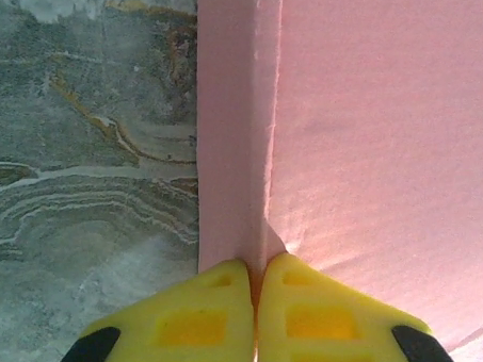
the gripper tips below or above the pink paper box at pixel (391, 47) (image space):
below
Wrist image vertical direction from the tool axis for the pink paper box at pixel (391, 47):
up
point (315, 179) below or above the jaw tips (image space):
above
